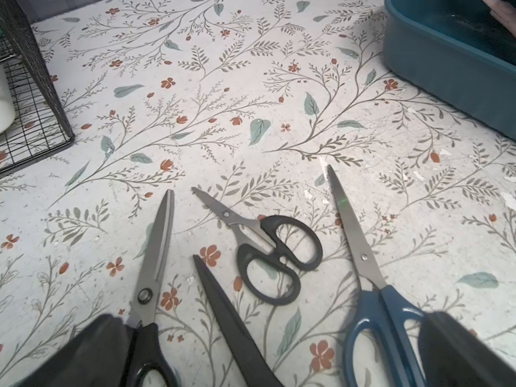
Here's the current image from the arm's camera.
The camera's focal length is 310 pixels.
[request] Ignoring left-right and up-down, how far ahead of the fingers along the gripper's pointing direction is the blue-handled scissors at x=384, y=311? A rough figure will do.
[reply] 0.07 m from the fingertips.
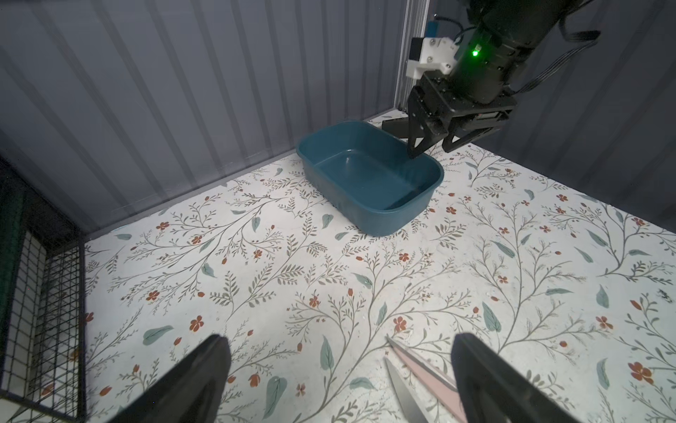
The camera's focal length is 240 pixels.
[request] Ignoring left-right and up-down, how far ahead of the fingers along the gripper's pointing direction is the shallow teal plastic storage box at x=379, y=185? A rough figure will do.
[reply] 0.35 m from the fingertips.
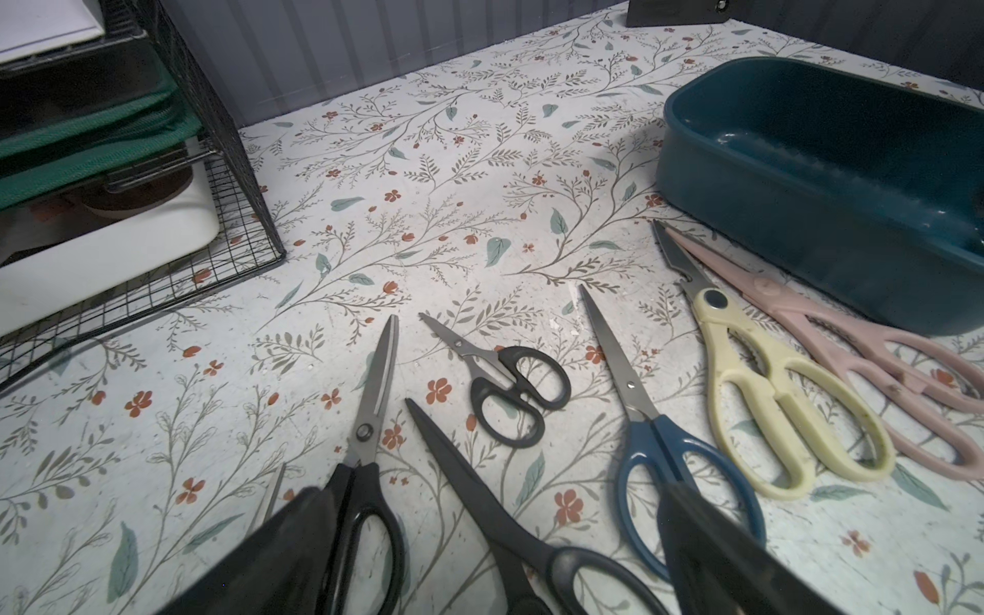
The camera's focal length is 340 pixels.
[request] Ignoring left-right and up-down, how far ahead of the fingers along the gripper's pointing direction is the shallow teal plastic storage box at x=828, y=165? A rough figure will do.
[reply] 0.26 m from the fingertips.
